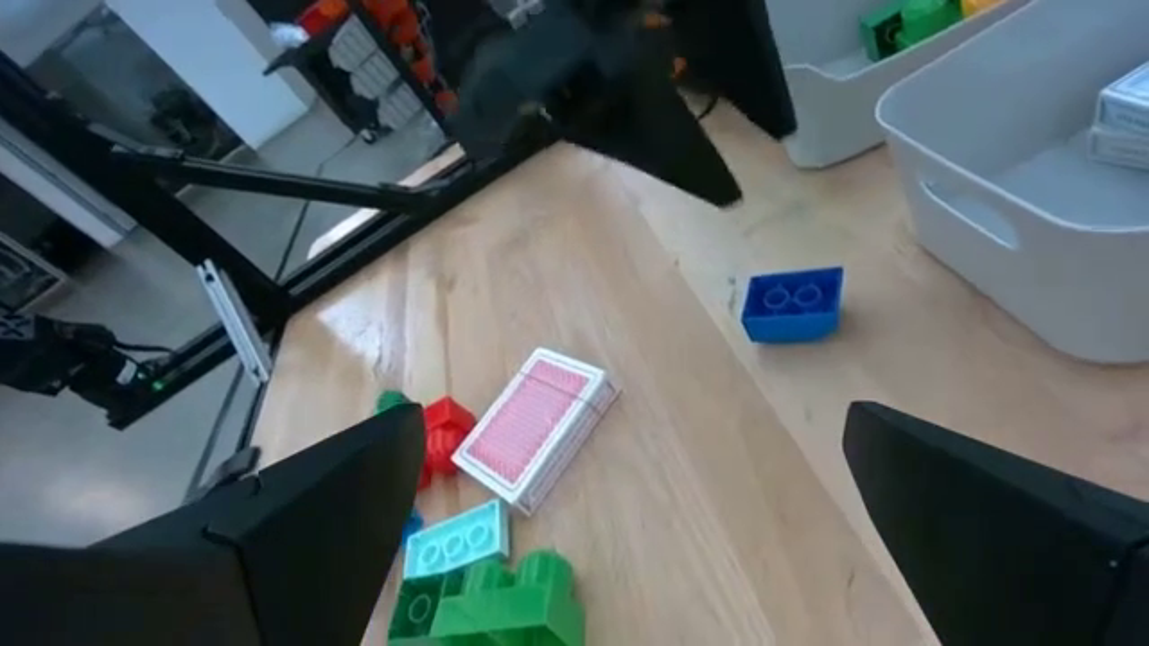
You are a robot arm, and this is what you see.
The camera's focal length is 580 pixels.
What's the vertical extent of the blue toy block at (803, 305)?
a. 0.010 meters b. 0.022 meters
b.
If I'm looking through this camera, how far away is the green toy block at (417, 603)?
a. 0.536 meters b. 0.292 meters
b.
